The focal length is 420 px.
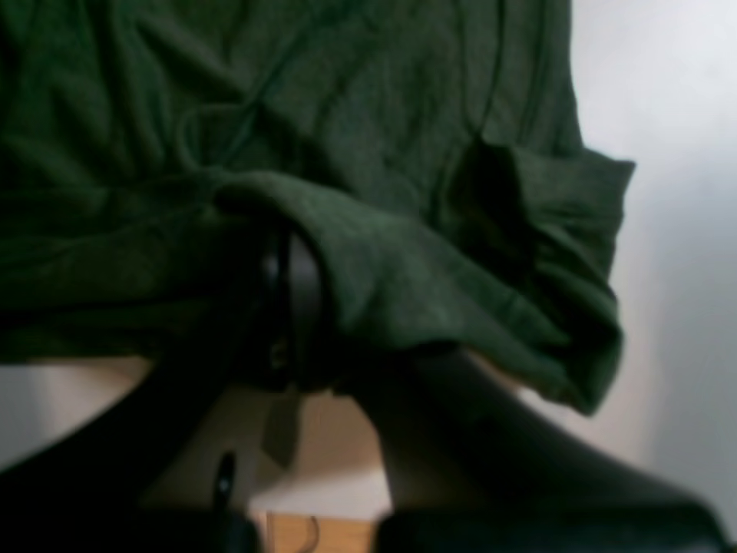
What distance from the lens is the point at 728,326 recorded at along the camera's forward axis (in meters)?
0.19

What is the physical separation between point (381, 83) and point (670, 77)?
0.407 ft

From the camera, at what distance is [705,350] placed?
0.19 meters

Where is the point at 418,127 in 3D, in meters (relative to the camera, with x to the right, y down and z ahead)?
(0.020, -0.062, 0.180)

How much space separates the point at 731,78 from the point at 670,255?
81mm

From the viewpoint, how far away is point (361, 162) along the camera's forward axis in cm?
17.6

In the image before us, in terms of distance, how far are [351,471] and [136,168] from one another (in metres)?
0.17

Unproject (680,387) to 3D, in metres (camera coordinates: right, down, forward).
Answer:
(0.126, 0.045, 0.185)

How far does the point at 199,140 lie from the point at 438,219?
0.11 meters

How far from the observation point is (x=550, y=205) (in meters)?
0.16

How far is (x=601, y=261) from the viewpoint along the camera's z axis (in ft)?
0.54

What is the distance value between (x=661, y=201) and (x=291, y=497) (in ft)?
0.67

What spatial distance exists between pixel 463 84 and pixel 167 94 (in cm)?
13.8

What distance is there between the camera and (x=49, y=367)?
19.0cm

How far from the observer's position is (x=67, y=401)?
0.619ft

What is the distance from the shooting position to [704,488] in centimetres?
18.2

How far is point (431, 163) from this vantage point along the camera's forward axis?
176mm

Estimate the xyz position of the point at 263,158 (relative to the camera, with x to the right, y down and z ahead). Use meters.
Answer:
(-0.047, -0.052, 0.182)
